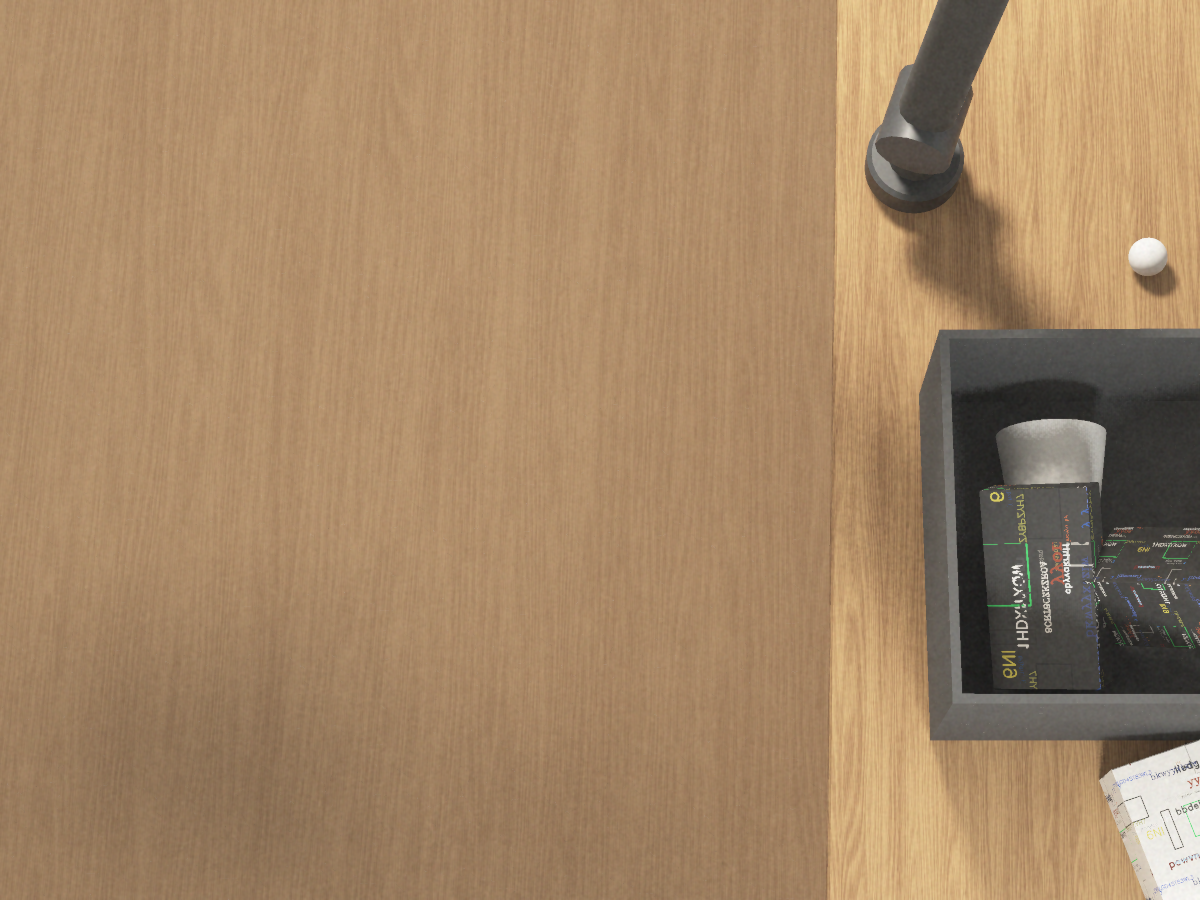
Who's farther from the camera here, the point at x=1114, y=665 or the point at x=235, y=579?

the point at x=235, y=579

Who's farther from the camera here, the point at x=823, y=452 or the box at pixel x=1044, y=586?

the point at x=823, y=452

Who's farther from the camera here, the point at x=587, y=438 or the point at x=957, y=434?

the point at x=587, y=438

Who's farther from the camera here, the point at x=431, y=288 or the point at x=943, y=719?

the point at x=431, y=288

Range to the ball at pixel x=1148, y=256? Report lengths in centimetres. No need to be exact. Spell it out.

two hundred five centimetres

